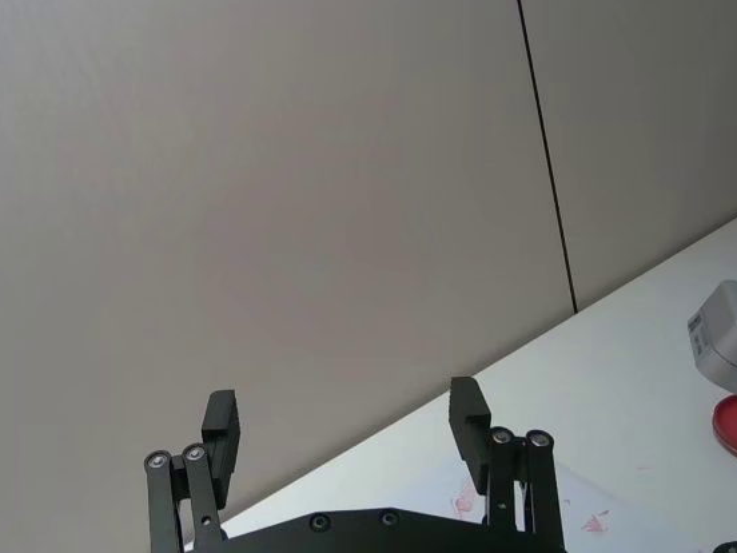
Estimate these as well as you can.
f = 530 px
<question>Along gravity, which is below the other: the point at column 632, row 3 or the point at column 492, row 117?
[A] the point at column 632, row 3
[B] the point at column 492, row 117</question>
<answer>B</answer>
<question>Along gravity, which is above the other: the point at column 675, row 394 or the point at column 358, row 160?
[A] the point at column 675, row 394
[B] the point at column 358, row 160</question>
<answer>B</answer>
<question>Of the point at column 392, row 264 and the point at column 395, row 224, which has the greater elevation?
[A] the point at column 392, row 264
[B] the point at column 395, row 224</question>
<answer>B</answer>
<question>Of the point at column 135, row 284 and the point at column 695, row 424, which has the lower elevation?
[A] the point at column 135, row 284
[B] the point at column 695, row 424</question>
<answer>B</answer>
